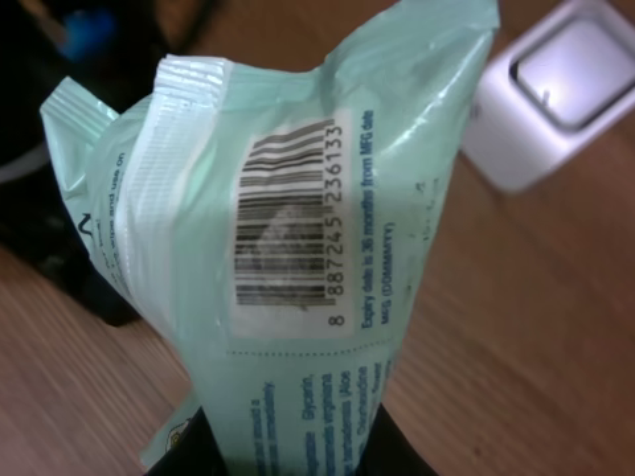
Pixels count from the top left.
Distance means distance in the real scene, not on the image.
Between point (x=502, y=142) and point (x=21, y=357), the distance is 36cm.
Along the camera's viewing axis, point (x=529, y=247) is 35cm out.
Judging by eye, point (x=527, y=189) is 37cm from the camera.
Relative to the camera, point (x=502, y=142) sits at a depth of 33cm.
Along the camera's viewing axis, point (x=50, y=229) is 16cm out.
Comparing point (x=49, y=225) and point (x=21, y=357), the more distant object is point (x=21, y=357).
